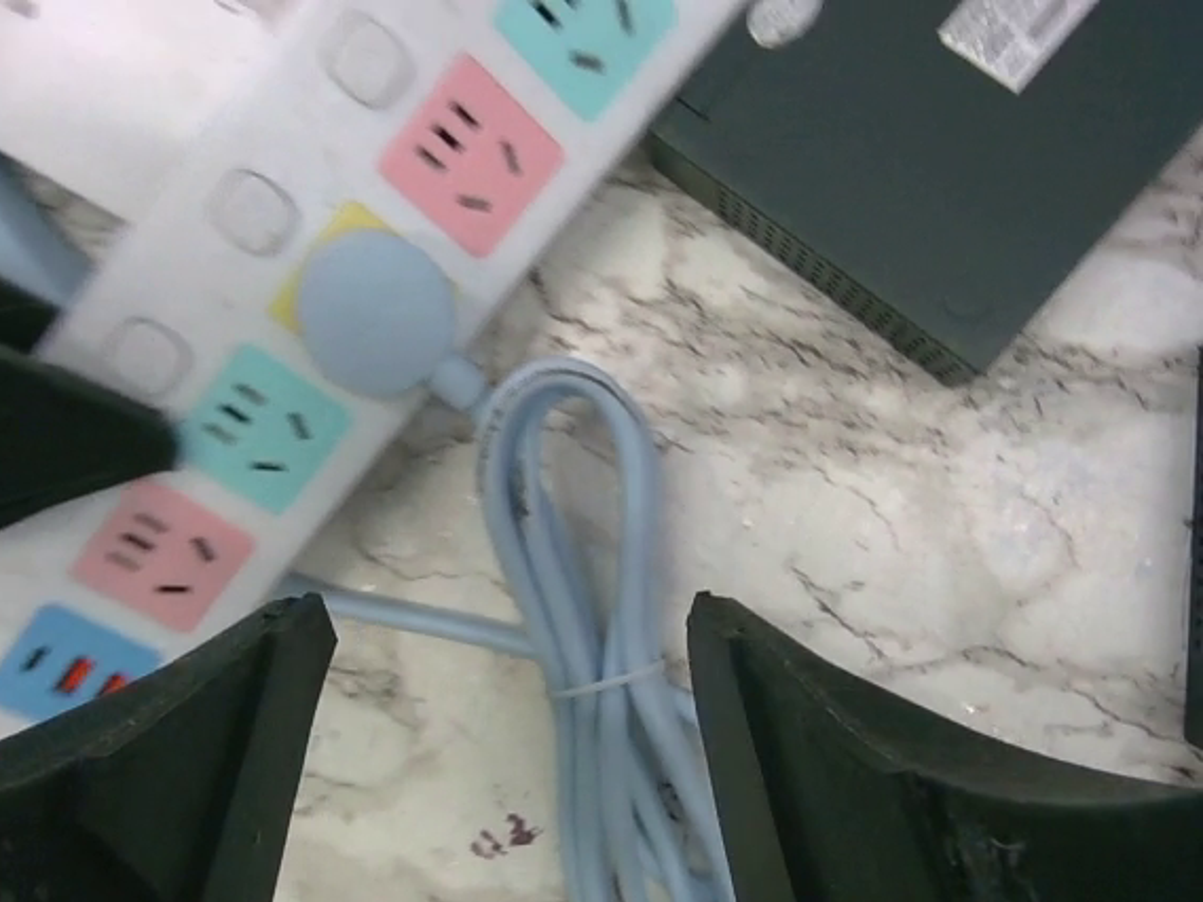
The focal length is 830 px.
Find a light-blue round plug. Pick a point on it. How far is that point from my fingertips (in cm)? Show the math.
Where the fingertips would meet: at (500, 622), depth ≈ 14.9 cm
Light-blue round plug: at (373, 301), depth ≈ 19.2 cm
Forward = object depth − fingertip depth = 19.2 − 14.9 = 4.3 cm
Right of the fingertips ≈ -3.1 cm
Down from the fingertips ≈ -6.9 cm
Straight-line distance = √(forward² + right² + down²) = √(4.3² + (-3.1)² + (-6.9)²) = 8.7 cm
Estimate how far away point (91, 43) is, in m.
0.240
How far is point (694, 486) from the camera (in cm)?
22.9
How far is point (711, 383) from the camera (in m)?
0.227
